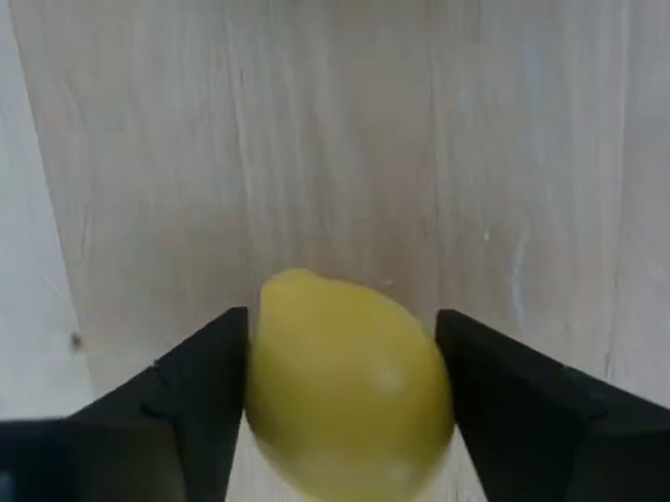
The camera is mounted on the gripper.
i need the depth for the spot at pixel (258, 81)
Along the camera's viewing axis, the spot at pixel (258, 81) is 0.103m out.
Find the distance between the spot at pixel (187, 466) and the spot at pixel (522, 265).
The actual distance between the spot at pixel (187, 466) and the spot at pixel (522, 265) is close to 0.091m.
Ranking the spot at pixel (522, 265) and the spot at pixel (187, 466) by distance from the camera, which comes out farther?
Between the spot at pixel (522, 265) and the spot at pixel (187, 466), the one lying at greater depth is the spot at pixel (522, 265).
At what distance from the camera does the spot at pixel (148, 131) appear?
The spot at pixel (148, 131) sits 0.103m from the camera.
Identify whichever of the spot at pixel (387, 354) and the spot at pixel (635, 339) lies farther from the camera.
Out of the spot at pixel (387, 354) and the spot at pixel (635, 339), the one further from the camera is the spot at pixel (635, 339).
What's the distance to the spot at pixel (80, 255) from the camera position?
Along the camera's viewing axis, the spot at pixel (80, 255) is 0.107m out.
Judging from the image, how far is the spot at pixel (258, 81) from the spot at pixel (80, 255)?
The estimated distance from the spot at pixel (80, 255) to the spot at pixel (258, 81) is 0.061m.
